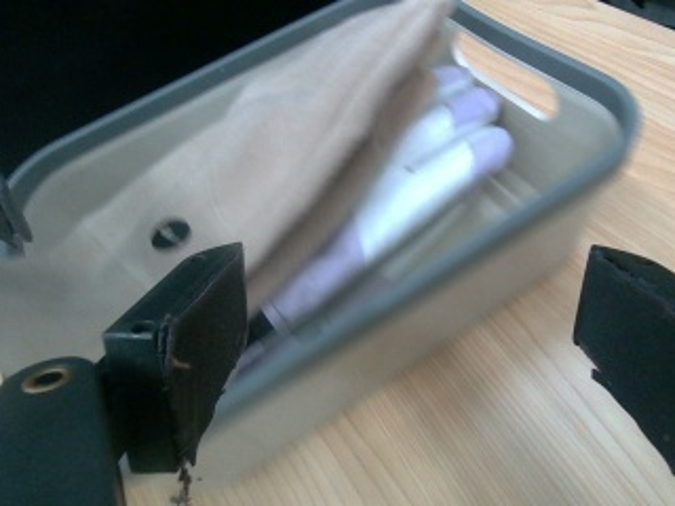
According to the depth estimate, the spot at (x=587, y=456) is 18.8 centimeters from the camera.
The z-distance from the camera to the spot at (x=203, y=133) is 27.6 centimeters.
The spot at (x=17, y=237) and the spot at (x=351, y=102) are 12.2 centimeters apart.
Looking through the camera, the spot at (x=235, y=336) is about 9.0 centimeters away.
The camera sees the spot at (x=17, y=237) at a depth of 11.9 centimeters.
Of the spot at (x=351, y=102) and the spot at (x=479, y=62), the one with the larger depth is the spot at (x=479, y=62).
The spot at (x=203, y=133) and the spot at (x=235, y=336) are 21.3 centimeters apart.
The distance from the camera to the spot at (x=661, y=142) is 27.2 centimeters.
